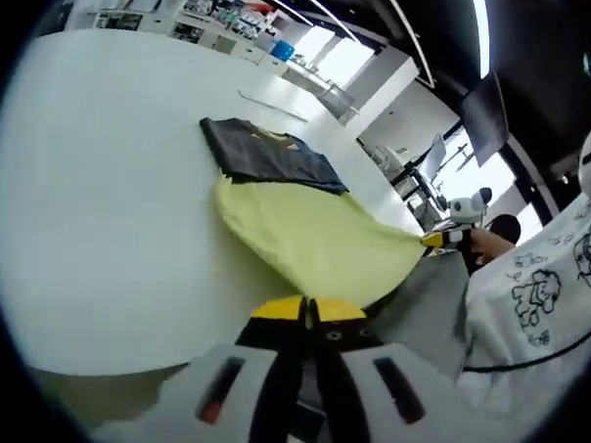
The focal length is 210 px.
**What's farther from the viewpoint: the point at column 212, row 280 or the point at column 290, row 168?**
Looks like the point at column 290, row 168.

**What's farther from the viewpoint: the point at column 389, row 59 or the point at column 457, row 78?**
Looks like the point at column 389, row 59.

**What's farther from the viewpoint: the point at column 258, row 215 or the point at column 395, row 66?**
Looks like the point at column 395, row 66.

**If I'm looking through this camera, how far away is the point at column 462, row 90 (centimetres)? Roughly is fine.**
259 cm.

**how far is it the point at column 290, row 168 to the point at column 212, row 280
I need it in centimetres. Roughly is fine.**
That's roughly 26 cm.

